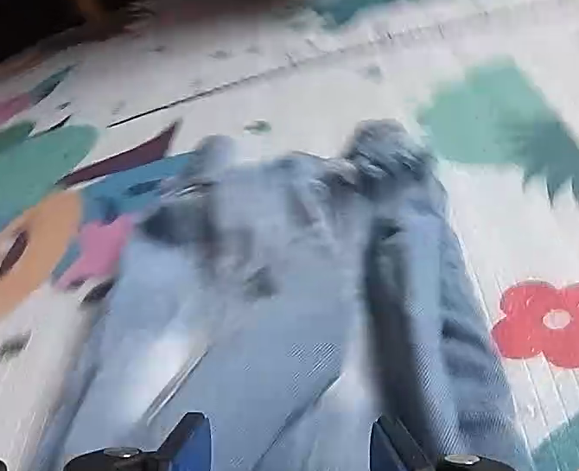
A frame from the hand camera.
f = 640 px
Q: Which is nearer in depth, the spot at pixel (510,206) or the spot at pixel (76,56)?
A: spot at pixel (510,206)
Q: Could you tell me how far apart the spot at pixel (426,289) and the spot at pixel (76,56) really are? (in centimetres) Round it. Leave out the unit.
A: 93
Q: Which sits closer to the camera, the spot at pixel (275,398) or the spot at pixel (43,283), in this frame?
A: spot at pixel (275,398)
Q: Check whether the spot at pixel (326,7) lies at a greater depth than the spot at pixel (426,289). Return a boolean.
A: True
Q: distance camera the spot at pixel (295,302)
(in centimetres) Round it. Leave out the unit.
A: 28
